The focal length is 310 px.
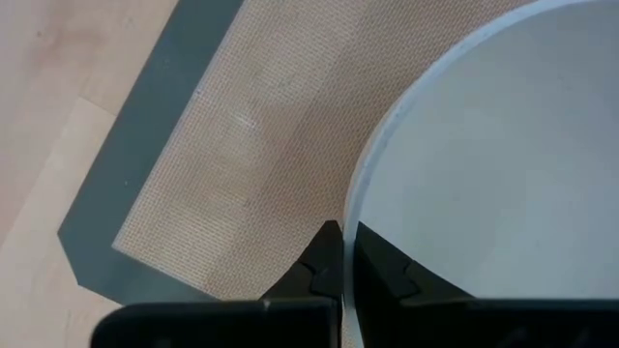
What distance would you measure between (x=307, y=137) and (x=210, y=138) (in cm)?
4.5

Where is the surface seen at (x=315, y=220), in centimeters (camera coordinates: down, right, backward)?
(2.2, 0.2, -15.5)

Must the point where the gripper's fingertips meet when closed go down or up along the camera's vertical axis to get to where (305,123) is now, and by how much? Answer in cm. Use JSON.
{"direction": "up", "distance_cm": 4.4}

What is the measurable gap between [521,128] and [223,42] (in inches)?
5.20

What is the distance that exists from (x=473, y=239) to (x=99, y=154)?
0.171 m

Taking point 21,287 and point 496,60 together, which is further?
point 21,287

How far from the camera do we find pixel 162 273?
0.153m

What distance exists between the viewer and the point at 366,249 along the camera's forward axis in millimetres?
82

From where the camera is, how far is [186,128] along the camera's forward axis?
14.2 cm

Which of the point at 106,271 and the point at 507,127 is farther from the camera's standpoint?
the point at 106,271

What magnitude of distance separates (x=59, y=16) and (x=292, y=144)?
111mm

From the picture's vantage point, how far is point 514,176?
0.440 ft

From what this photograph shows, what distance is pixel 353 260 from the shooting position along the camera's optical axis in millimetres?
87

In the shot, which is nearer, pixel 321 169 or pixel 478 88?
pixel 478 88

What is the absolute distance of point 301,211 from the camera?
154 millimetres

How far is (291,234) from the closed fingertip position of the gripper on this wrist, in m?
0.051

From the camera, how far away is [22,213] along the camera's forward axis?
0.465 feet

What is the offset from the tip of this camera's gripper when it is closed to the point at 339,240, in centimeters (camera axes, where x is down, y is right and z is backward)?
(-0.1, -0.2, 2.2)

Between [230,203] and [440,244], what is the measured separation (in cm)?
9.6

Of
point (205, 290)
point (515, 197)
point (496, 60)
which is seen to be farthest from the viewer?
point (205, 290)

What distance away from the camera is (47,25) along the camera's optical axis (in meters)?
0.130

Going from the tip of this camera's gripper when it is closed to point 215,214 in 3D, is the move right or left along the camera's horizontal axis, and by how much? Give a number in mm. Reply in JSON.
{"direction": "left", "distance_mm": 56}

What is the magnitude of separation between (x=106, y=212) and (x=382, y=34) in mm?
152

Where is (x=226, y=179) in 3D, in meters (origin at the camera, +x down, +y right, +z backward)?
(0.001, -0.040, -0.147)

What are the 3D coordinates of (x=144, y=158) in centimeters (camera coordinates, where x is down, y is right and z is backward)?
(-0.9, -7.7, -14.2)

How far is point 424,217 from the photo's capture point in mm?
130

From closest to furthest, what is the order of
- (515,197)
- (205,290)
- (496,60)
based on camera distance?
(496,60) → (515,197) → (205,290)
